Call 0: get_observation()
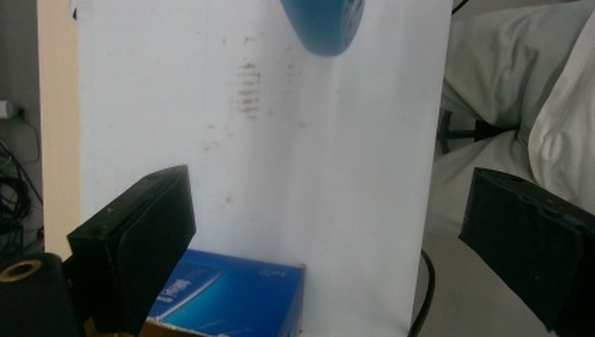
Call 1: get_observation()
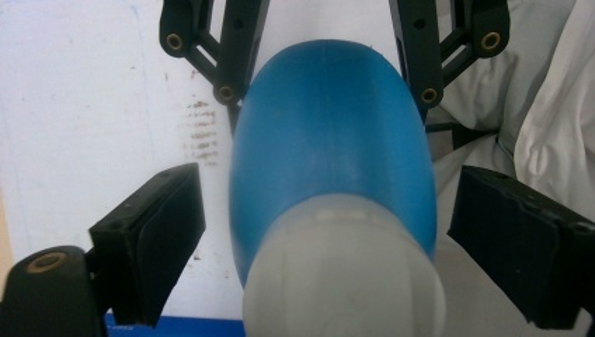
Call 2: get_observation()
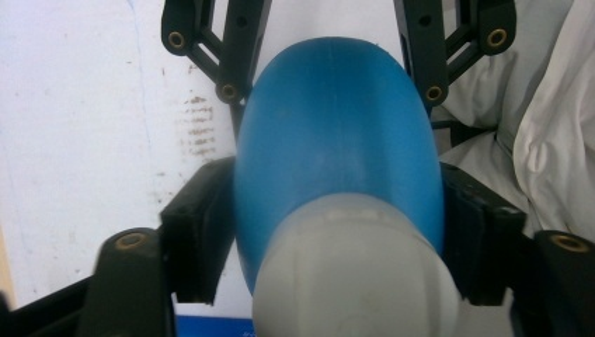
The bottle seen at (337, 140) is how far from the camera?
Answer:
55mm
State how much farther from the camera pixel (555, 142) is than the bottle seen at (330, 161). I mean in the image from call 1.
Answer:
306mm
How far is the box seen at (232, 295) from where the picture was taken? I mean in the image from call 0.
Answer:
329mm
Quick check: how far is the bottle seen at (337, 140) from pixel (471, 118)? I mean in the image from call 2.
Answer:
497mm
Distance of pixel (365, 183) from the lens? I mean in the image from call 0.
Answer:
383mm
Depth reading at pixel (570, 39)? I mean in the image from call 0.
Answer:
403mm
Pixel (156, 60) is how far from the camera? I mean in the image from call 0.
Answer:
418mm
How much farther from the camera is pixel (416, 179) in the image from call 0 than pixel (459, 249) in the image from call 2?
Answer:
276mm
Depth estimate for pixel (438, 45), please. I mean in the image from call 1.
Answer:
80mm
